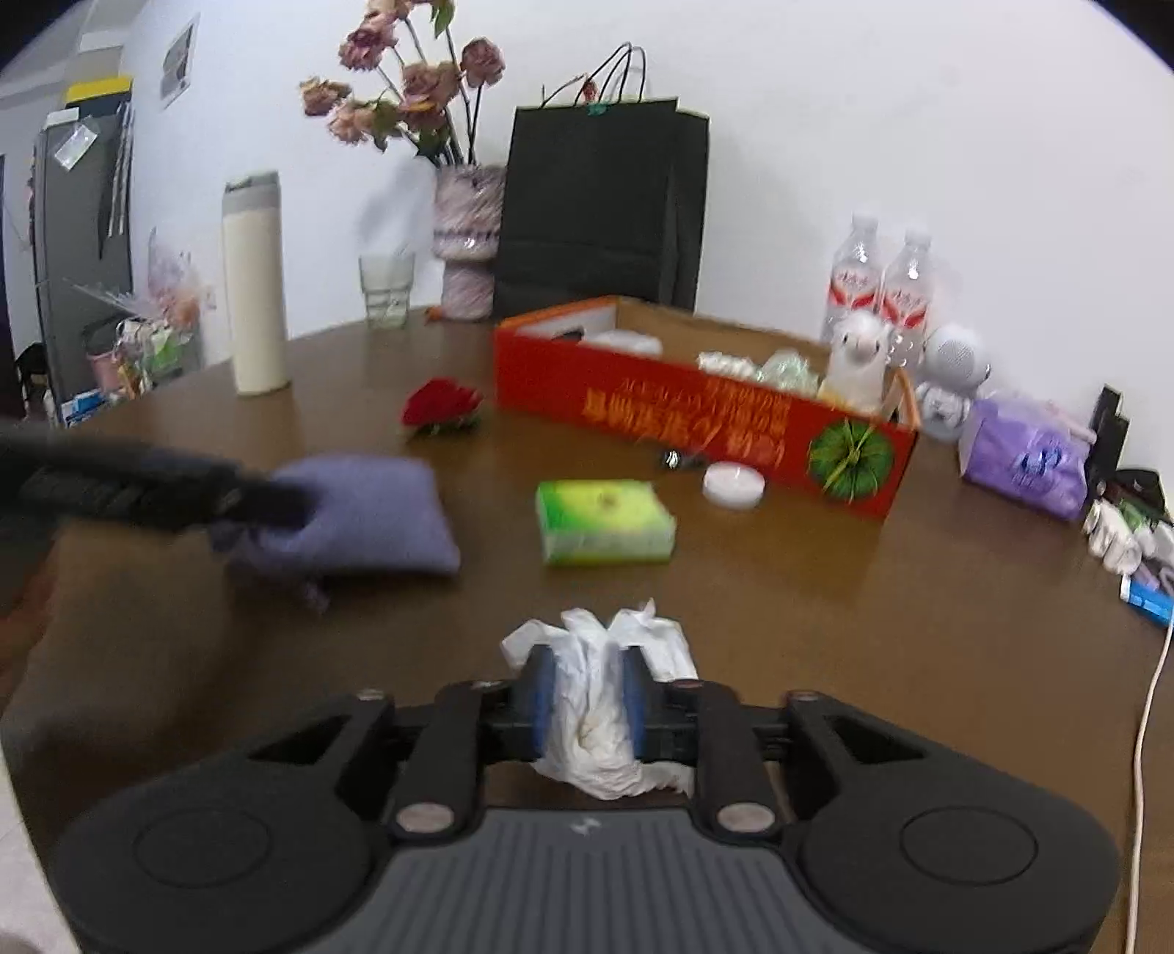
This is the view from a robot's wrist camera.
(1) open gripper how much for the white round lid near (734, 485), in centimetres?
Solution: Approx. 4.0 centimetres.
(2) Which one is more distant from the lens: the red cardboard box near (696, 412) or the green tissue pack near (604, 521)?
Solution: The red cardboard box.
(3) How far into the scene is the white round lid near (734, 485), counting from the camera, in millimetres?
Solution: Approx. 337 millimetres.
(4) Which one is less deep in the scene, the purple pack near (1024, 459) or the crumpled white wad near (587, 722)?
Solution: The crumpled white wad.
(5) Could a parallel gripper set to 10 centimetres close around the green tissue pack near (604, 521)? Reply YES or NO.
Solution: YES.
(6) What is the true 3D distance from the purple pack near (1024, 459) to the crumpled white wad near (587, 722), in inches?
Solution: Approx. 18.8 inches.
